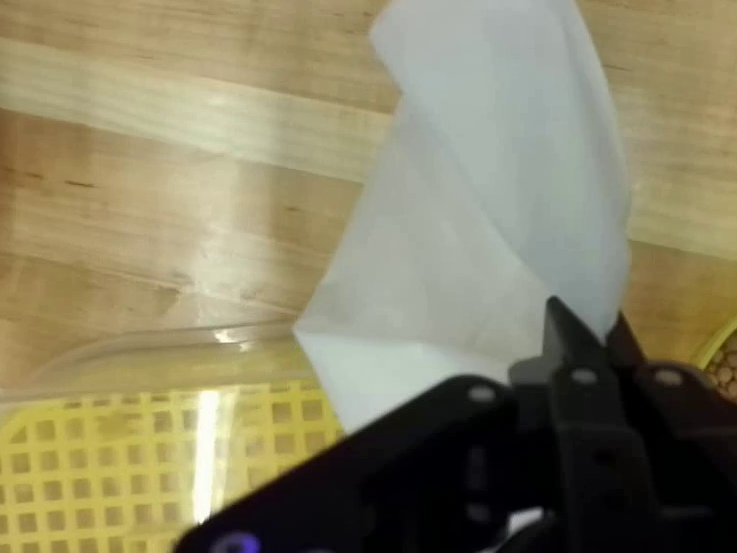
the pale translucent container at <117, 483> depth estimate - 10.9in
distance from camera to the point at <338, 99> - 10.6in
the point at <289, 447> depth - 10.6in
